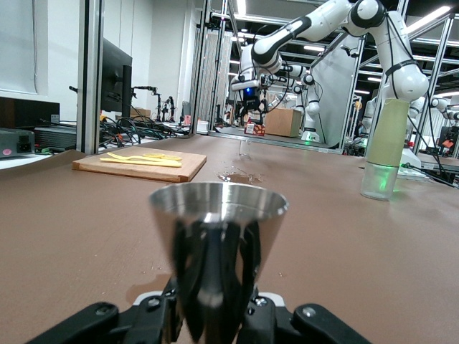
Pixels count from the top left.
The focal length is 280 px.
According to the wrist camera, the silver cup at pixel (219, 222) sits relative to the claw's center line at 5 cm up.
